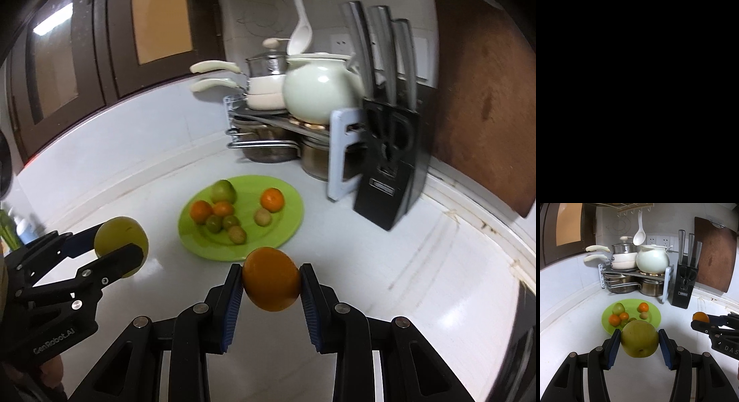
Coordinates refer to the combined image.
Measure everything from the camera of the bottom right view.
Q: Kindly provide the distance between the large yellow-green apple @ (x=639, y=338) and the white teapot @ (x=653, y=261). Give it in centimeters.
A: 33.5cm
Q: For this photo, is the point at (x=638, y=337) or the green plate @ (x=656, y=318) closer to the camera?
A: the point at (x=638, y=337)
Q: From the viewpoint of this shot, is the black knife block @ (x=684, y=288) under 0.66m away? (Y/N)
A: Y
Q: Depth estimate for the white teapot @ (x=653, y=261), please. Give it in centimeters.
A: 35.5cm
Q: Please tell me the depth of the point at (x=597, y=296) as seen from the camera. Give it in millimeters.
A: 505mm
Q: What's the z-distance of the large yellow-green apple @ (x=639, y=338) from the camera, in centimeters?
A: 9.8cm
